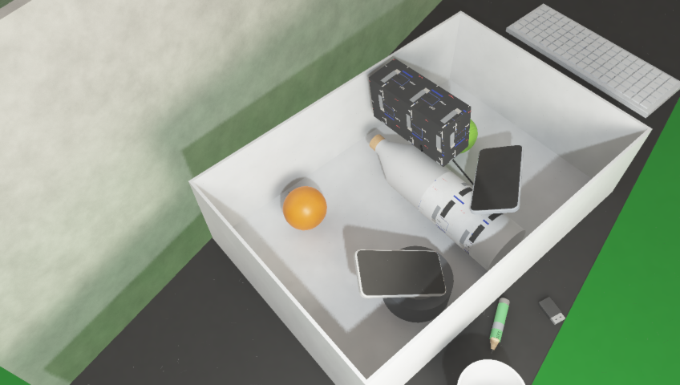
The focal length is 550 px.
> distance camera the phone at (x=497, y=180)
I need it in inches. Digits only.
35.4
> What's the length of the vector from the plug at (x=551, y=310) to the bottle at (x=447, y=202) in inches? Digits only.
9.2
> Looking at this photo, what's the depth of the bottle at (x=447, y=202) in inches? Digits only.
35.4
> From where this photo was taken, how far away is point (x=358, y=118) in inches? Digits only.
40.7
